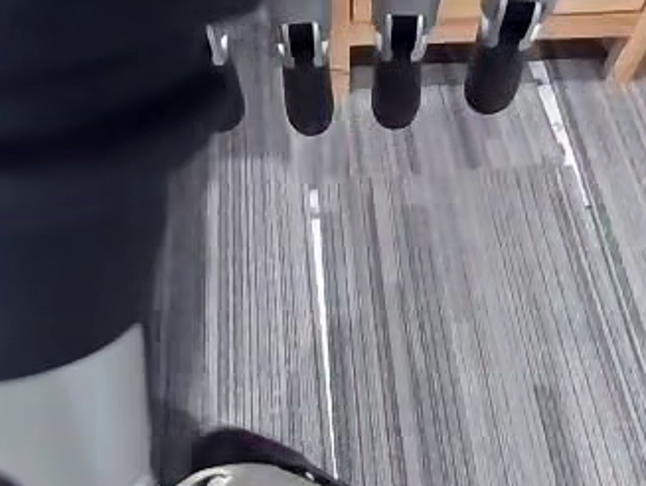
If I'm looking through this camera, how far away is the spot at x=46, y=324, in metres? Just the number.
0.061
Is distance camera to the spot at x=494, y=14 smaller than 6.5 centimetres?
no
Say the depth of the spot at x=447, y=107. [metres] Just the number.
0.831
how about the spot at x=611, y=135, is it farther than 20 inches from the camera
yes
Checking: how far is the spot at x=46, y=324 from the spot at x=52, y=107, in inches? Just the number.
0.9
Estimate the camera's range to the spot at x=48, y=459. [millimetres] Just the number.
70
